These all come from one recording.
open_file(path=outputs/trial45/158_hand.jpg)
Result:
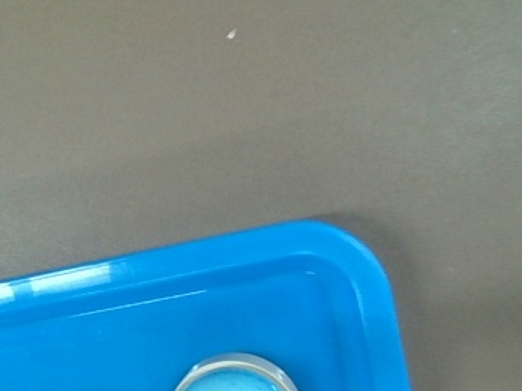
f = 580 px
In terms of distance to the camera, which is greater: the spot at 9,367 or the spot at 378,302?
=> spot at 9,367
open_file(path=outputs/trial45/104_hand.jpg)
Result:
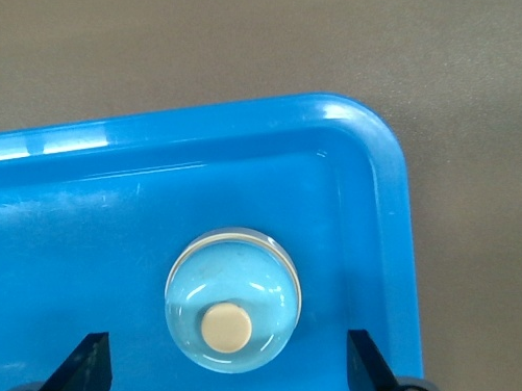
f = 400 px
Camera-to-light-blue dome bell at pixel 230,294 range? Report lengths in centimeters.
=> 16.2
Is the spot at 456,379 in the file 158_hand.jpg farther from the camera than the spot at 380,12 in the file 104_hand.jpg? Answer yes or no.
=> yes
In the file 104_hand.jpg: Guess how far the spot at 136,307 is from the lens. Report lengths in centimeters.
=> 20.2
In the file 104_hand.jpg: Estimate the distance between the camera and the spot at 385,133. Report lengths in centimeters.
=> 16.1
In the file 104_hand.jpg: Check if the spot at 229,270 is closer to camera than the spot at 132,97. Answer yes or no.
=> yes
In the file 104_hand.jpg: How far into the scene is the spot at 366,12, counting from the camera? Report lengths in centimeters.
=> 18.8
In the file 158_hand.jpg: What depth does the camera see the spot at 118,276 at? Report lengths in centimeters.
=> 24.1
